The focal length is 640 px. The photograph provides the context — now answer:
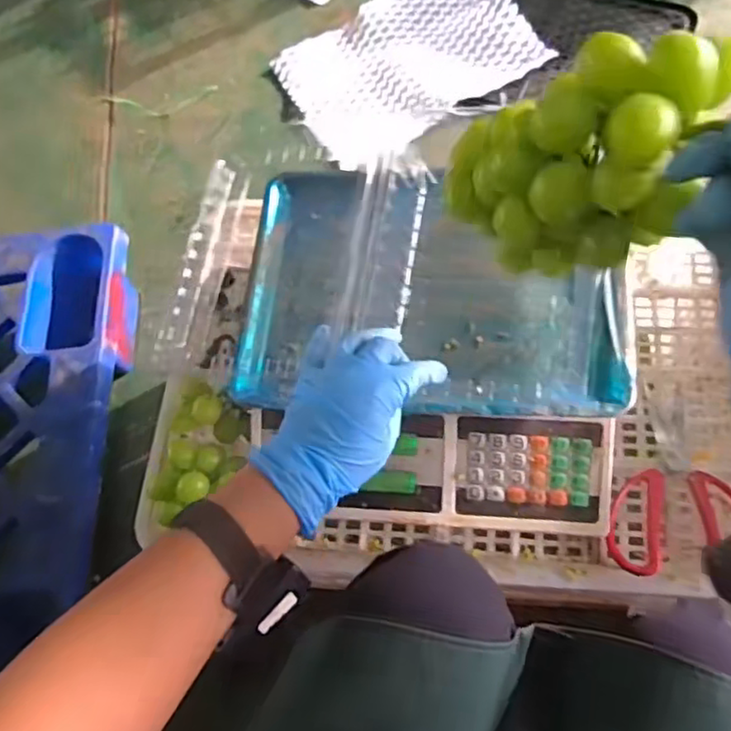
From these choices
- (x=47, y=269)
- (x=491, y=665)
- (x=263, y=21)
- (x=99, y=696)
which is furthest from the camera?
(x=263, y=21)

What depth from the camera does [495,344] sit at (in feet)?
1.782

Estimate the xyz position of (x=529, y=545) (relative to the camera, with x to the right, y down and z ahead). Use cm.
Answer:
(15.3, 16.6, 58.0)

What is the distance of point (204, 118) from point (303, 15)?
1.032 ft

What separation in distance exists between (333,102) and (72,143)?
1.679ft

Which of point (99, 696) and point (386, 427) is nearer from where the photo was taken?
point (99, 696)

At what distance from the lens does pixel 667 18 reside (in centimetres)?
117.7

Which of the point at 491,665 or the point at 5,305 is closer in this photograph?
the point at 491,665

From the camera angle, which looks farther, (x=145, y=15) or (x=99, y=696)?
(x=145, y=15)

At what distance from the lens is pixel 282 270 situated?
0.609m

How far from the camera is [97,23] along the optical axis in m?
1.399

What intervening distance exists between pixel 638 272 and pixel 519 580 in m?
0.341

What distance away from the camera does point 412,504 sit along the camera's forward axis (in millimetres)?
574

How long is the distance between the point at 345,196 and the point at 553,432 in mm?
302

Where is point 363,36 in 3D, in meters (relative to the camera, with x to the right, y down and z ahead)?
(0.000, -0.641, 1.257)

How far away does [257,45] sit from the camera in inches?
51.74

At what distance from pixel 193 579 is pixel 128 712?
0.067 meters

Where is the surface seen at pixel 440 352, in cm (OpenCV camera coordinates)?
(6.7, -1.1, 55.0)

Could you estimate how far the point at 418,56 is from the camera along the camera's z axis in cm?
122.2

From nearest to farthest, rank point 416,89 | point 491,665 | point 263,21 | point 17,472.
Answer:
point 491,665
point 17,472
point 416,89
point 263,21

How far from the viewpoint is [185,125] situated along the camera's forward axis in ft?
4.152

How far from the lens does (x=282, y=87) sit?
1258 mm

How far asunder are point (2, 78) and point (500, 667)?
1441mm
